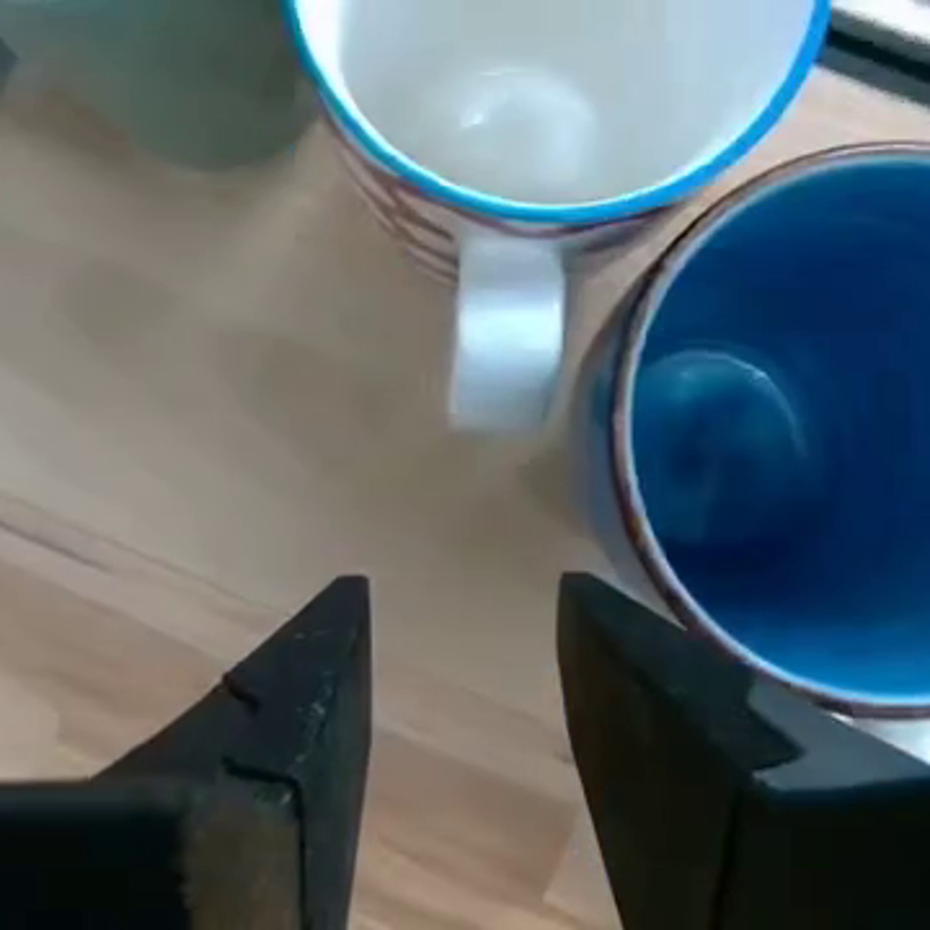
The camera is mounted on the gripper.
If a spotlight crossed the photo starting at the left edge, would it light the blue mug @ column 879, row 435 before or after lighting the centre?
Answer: after
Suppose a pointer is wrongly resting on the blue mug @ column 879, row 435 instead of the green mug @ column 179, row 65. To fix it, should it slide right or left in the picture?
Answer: left
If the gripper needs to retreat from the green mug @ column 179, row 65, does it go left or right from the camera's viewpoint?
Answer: right
